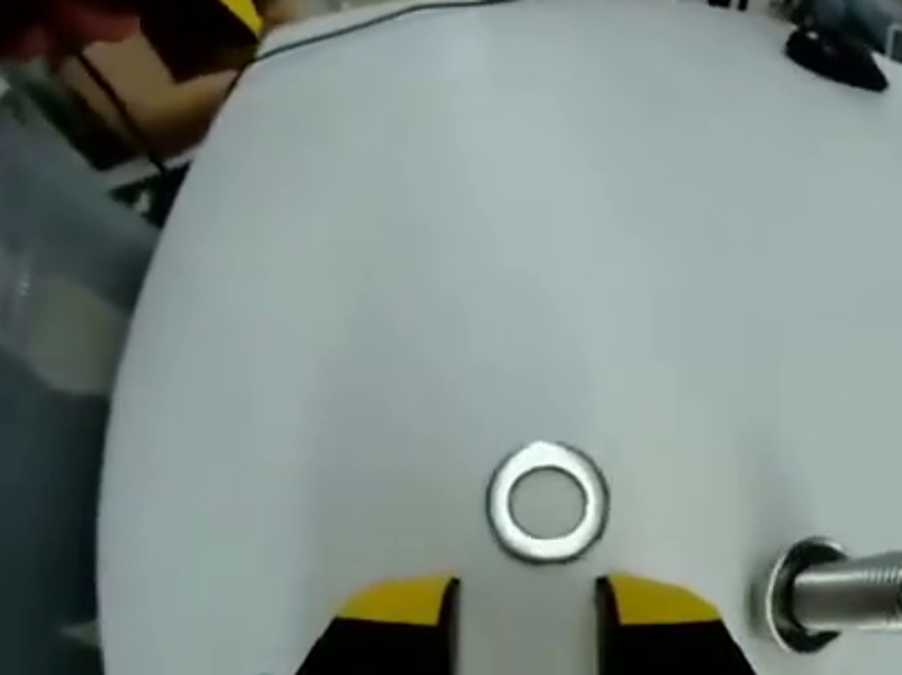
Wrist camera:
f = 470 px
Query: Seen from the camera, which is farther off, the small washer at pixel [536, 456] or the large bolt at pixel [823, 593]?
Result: the small washer
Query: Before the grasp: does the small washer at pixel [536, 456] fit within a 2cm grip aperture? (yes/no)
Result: no
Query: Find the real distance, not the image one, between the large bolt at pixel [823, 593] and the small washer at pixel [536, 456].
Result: 9.3cm
